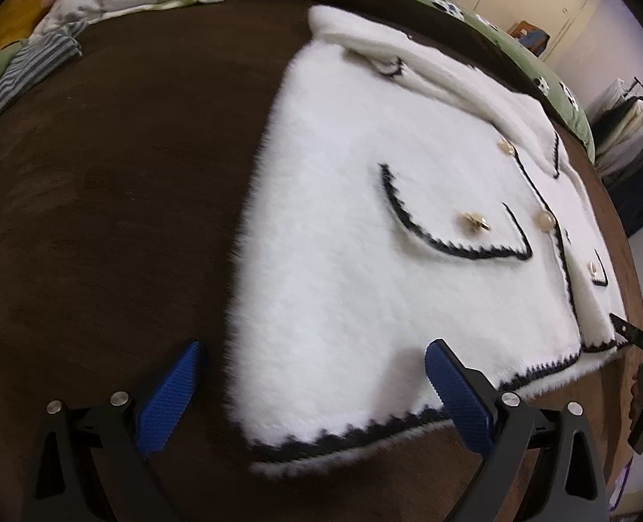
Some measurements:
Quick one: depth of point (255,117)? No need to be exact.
0.16 m
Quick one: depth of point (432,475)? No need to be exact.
0.09 m
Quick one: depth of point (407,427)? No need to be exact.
0.10 m
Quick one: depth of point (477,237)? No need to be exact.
0.16 m
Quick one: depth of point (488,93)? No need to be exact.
0.27 m
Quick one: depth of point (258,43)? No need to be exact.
0.23 m
